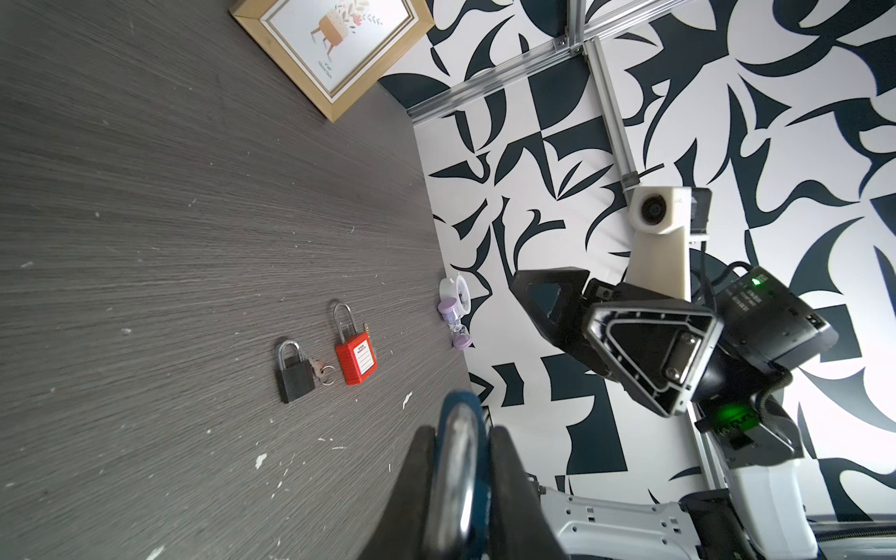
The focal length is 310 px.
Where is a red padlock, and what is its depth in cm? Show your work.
Pixel: (356, 356)
Edge pixels: (335, 347), (368, 336)
Apparent span = √((368 - 335)² + (347 - 336)²) = 35 px
True span ≈ 3.9 cm
Depth = focal length · true span / apparent span = 310 · 3.9 / 35 = 34.5 cm
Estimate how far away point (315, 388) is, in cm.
31.9
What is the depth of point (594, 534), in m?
0.403
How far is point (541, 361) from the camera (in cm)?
74.9
